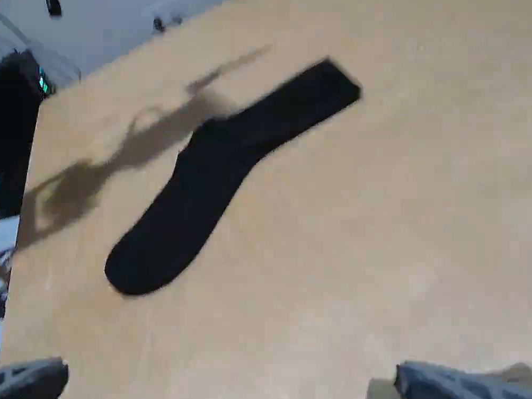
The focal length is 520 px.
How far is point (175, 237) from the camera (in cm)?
41.7
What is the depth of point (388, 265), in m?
0.316
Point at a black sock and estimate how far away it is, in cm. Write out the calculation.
Pixel: (227, 145)
Edge pixels: (108, 279), (331, 60)
Span in the image = √((331 - 108)² + (279 - 60)²) = 313 px
Physical span ≈ 28.5 cm
Depth = focal length × physical span / span in the image = 520 × 28.5 / 313 = 47.3 cm
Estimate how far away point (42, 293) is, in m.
0.443
